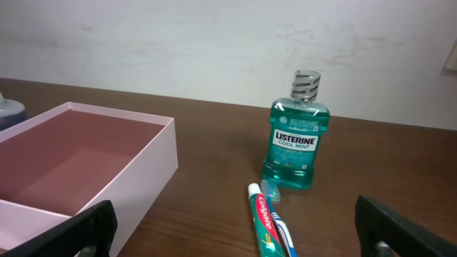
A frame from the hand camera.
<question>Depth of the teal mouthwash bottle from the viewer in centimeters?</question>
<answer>29.7 cm.</answer>
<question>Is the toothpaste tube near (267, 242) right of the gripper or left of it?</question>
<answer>Right.</answer>
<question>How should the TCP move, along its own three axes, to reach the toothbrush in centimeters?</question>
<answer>Right by 6.4 cm / down by 15.1 cm / forward by 13.5 cm.</answer>
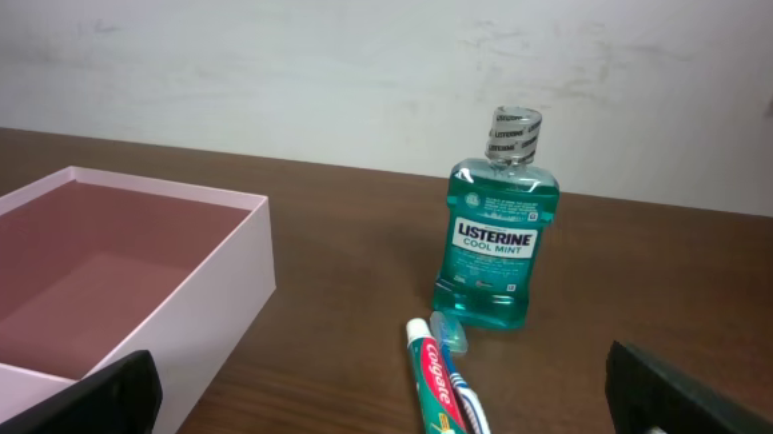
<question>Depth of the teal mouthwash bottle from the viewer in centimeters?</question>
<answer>29.7 cm.</answer>
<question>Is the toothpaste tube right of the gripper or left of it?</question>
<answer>Right.</answer>
